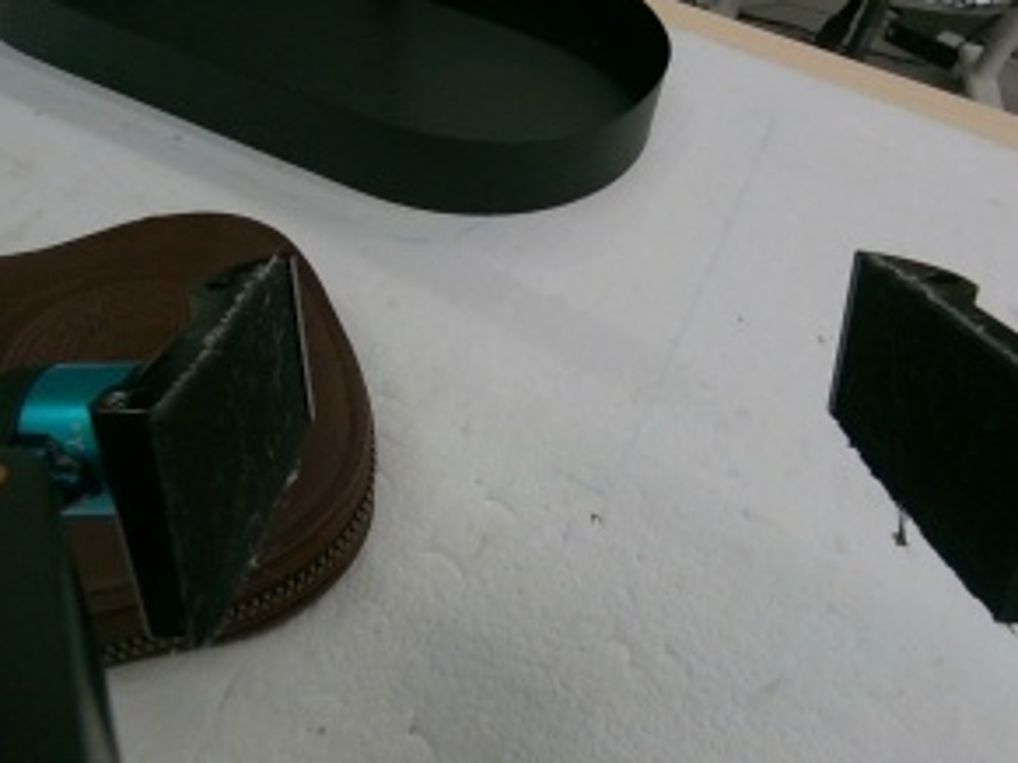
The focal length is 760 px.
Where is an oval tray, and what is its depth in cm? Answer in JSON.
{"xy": [414, 54], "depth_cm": 31.7}
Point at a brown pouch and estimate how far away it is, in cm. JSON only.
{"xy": [71, 302], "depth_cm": 17.6}
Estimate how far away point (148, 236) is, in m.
0.193
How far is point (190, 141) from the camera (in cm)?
26.2
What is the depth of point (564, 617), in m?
0.168
